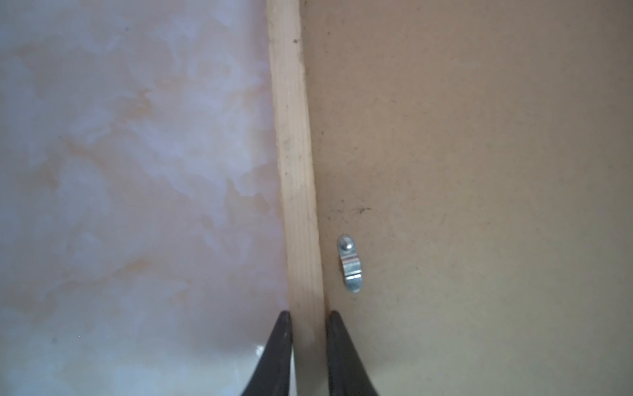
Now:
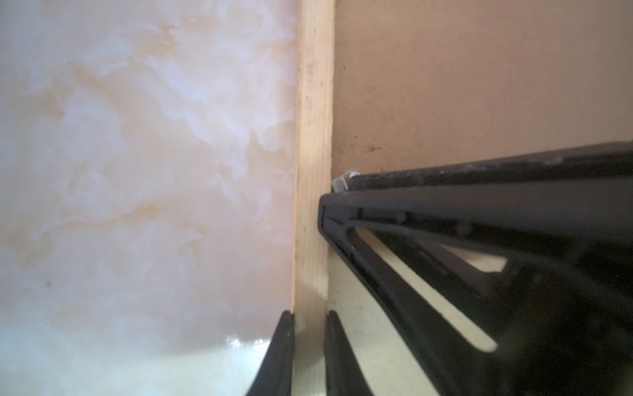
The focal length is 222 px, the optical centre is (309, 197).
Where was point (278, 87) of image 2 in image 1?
[250, 133]
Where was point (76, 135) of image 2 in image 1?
[70, 201]
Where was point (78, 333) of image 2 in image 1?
[82, 385]
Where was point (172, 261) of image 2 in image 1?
[163, 311]
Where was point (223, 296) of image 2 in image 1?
[213, 343]
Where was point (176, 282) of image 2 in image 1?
[167, 331]
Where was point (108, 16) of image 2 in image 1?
[91, 90]
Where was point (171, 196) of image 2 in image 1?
[158, 249]
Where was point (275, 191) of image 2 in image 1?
[255, 235]
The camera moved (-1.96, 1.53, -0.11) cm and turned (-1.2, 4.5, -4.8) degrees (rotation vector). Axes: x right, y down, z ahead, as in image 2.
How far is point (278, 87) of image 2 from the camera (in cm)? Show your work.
Match in image 1: (250, 133)
Lens distortion: small, but non-square pixels can throw off triangulation
Depth: about 10.7 cm
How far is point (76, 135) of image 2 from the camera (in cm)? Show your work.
Match in image 1: (70, 201)
Lens distortion: small
Without the rotation = (70, 201) rotated by (1.2, -4.5, 4.8) degrees = (29, 174)
Parallax in x = 29 - 76 = -47 px
Pixels from centre = 29 - 309 = -280 px
Depth = (focal length * move right - pixels from centre * move ahead) / parallax = (222 * (-1.96) - (-280) * (-0.11)) / (-47) = (-435.12 - 30.8) / (-47) = -465.92 / (-47) = 9.9 cm
